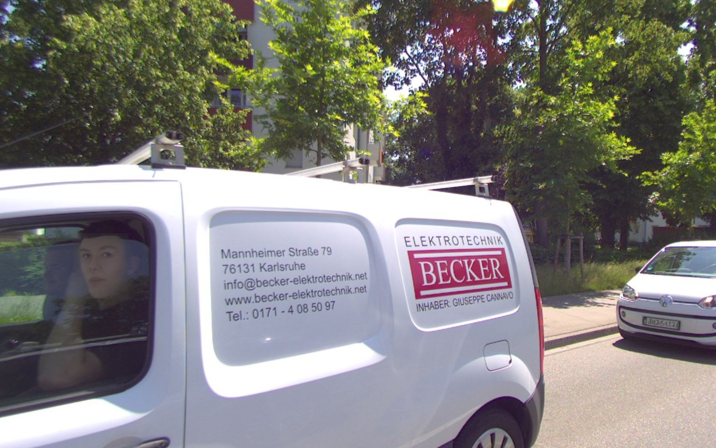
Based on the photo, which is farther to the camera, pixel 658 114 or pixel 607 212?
pixel 607 212

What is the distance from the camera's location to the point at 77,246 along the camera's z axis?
62.2 inches

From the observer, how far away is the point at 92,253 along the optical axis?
61.0 inches

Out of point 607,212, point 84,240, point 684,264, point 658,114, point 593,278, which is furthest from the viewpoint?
point 607,212

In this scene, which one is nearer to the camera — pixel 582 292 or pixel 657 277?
pixel 657 277

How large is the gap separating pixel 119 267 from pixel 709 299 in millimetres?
7624

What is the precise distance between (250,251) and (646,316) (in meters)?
6.48

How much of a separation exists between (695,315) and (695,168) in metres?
13.5

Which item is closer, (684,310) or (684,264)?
(684,310)

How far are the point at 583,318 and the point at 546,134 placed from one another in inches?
258

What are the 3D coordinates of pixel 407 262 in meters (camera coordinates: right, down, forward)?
(0.23, 0.18, 2.28)

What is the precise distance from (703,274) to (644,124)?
1902cm

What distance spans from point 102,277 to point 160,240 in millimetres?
277

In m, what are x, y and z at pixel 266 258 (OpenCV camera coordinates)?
(-0.33, 0.12, 1.83)

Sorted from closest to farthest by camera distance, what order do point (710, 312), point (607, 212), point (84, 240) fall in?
point (84, 240), point (710, 312), point (607, 212)

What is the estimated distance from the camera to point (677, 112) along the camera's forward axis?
22374 mm

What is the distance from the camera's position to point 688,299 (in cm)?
611

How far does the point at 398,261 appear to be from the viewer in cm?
228

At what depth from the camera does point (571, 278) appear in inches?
475

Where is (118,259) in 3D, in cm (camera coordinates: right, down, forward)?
(-83, 12, 177)

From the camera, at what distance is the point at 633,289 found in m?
7.03

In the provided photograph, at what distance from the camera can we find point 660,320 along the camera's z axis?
632 cm

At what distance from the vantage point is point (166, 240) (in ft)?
5.49
